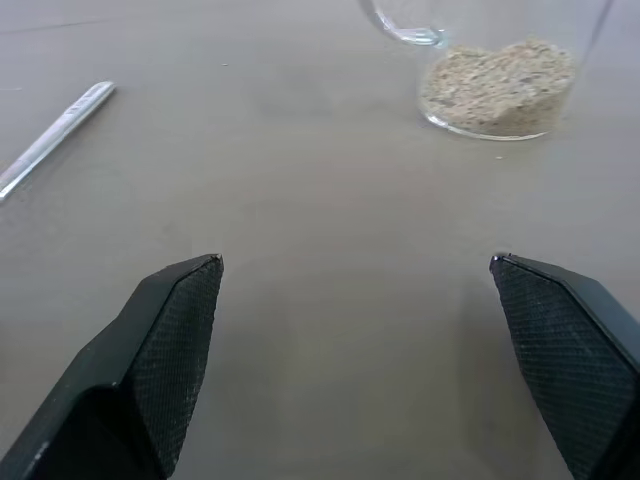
(1) What's the camera's distance to the surface at (565, 346) (mm)? Tell me briefly.
Solution: About 70 millimeters from the camera.
(2) Between the surface at (479, 80) and the surface at (442, 387), which is nearer the lens? Tell me briefly.
Solution: Looks like the surface at (442, 387).
(3) The surface at (527, 52) — depth (mm)? Tell me briefly.
Solution: 177 millimeters.
(4) Has the surface at (356, 415) got more than 43 millimeters of space between it and the camera? True or false?
Solution: true
(5) How far away does the surface at (615, 345) sit from the point where this was shot (mm)? Tell me briefly.
Solution: Close to 60 millimeters.
